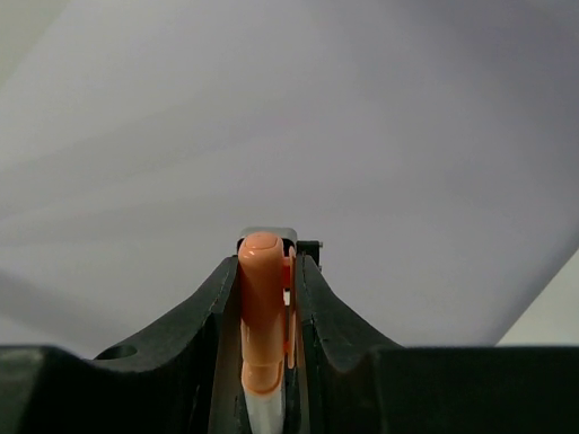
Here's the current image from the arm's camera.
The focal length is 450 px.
The point at (578, 328) — depth? Roughly is fine. Spell it out. -> fifty-six centimetres
Depth estimate for the point at (560, 62), please. Roughly is fine. Spell it out. -> seventy centimetres
Estimate the camera's range to the point at (123, 250). Roughly is fine. Spell it out. -> seventy-two centimetres
how far between the point at (578, 328) and the point at (123, 250)
Roughly is fine. Spell it out. -> sixty-six centimetres
What is the depth value of the point at (227, 245)? Roughly is fine. Spell it out. -> seventy-two centimetres
Straight-line distance, the point at (560, 62) to the point at (97, 214)? Roughly is fine. Spell it out. -> seventy-eight centimetres
Estimate how far the point at (227, 245) lies from the point at (32, 58) in the physical scene. Roughly is fine. Spell it out. -> forty-three centimetres
When you look at this photo, can you tell me which of the two, the point at (282, 426) or the point at (32, 58), is positioned farther away from the camera that took it? -> the point at (32, 58)
